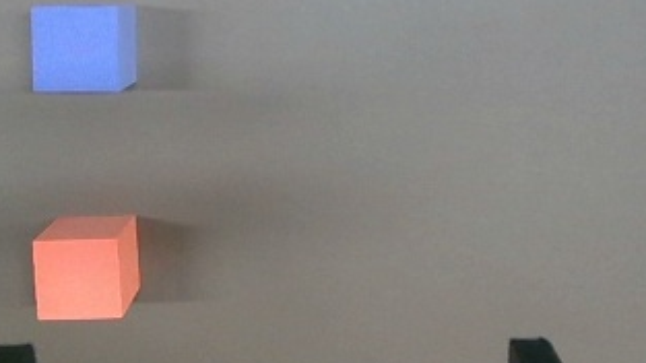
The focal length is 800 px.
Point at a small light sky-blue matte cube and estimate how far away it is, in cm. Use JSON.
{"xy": [85, 46], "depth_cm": 55.0}
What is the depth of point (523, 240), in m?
0.636
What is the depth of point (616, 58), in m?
0.619
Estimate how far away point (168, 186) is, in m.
0.626
